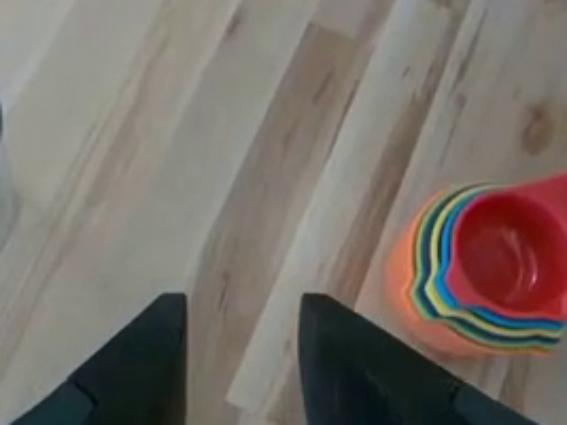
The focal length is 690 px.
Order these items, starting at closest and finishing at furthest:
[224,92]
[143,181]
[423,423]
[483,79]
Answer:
[423,423]
[143,181]
[224,92]
[483,79]

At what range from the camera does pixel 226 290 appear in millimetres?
373

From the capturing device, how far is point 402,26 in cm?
44.5

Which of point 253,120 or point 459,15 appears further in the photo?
point 459,15

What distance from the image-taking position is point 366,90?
0.427 meters

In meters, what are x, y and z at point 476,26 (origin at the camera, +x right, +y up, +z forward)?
(0.120, 0.118, 0.455)

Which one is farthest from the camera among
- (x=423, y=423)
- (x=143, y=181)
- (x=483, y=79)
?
(x=483, y=79)

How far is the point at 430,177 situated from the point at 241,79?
0.125 meters

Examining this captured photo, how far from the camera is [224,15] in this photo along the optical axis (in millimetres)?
424

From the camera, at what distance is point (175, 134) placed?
395mm

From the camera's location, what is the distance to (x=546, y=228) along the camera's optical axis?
1.133 feet

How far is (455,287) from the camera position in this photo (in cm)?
32.2

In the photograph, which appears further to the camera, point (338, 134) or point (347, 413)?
point (338, 134)

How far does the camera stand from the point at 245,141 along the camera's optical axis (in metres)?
0.401

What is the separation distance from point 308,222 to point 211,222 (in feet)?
0.181

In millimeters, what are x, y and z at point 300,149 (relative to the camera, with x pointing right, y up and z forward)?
(8, 37, 407)

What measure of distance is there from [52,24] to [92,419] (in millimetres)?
383

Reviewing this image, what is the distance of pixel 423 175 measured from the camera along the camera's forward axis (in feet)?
1.365

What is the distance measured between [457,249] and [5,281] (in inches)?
9.02

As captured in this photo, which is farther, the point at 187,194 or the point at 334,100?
the point at 334,100

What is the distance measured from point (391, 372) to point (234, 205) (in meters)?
0.312

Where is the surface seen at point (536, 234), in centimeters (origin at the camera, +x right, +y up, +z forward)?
(12.0, -1.1, 35.0)

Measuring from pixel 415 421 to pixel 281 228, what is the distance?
32.1 centimetres
